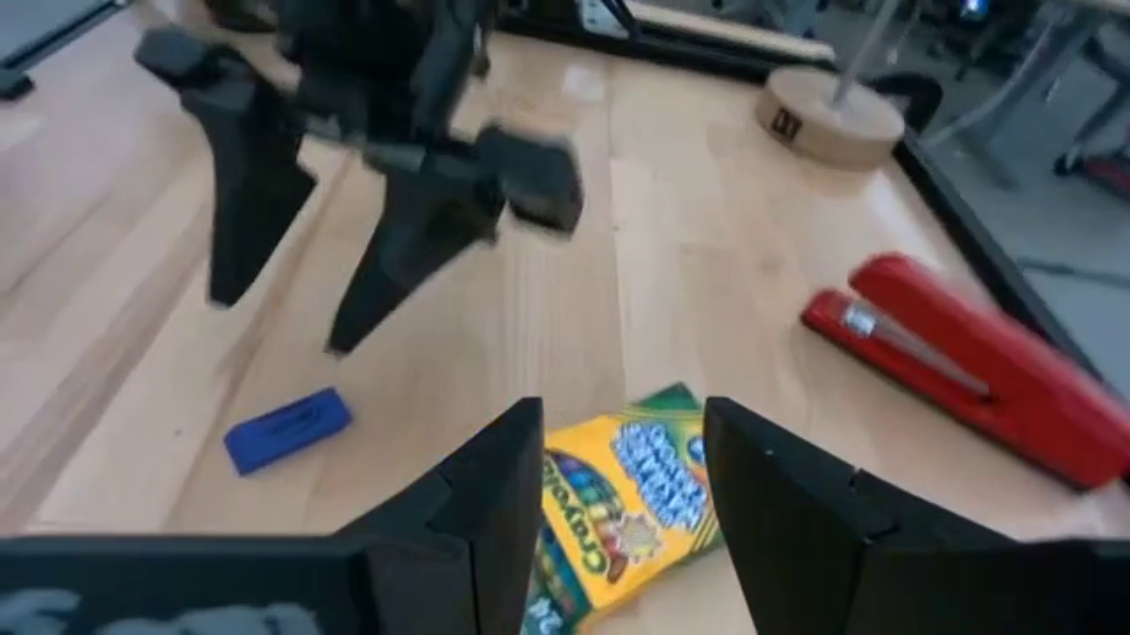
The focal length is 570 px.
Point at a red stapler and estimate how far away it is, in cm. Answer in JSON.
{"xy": [940, 341], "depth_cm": 32.6}
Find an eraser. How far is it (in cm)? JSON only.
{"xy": [269, 438], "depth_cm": 24.6}
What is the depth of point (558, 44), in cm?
60.2
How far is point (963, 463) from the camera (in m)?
0.32
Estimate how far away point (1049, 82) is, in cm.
262.0
